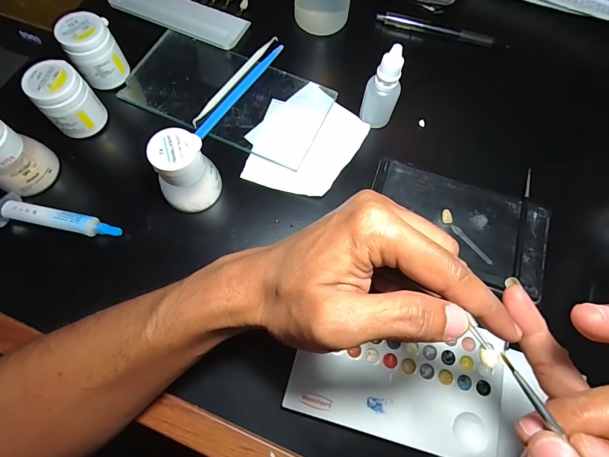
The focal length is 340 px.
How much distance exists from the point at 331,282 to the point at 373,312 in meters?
0.024

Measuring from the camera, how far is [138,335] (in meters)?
0.185

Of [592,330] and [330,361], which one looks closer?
[592,330]

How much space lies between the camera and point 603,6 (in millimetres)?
384

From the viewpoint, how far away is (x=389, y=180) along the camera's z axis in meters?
0.306

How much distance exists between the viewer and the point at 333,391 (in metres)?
0.246

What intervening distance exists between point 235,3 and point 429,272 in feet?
1.235

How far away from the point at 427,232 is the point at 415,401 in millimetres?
139

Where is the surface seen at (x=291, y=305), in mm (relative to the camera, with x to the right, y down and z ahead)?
(-6, 37, 164)

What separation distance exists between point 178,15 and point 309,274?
1.173 feet

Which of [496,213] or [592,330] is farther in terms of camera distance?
[496,213]

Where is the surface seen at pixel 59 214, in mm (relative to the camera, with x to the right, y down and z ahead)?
(-201, -11, 280)

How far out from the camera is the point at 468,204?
29.8 cm

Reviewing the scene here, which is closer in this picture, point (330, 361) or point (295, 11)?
point (330, 361)

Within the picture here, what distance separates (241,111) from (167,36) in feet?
0.411

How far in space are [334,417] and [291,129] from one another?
0.820 feet

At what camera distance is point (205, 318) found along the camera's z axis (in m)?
0.182

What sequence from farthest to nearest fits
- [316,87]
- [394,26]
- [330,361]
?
[394,26] > [316,87] > [330,361]

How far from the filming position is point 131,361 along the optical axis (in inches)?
7.29

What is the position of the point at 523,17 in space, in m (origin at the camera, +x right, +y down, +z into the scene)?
(0.259, -0.250, 0.405)

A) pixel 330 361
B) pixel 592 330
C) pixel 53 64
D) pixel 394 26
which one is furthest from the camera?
pixel 394 26

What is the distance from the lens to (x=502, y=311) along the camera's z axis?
0.522 feet

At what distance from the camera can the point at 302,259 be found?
169mm
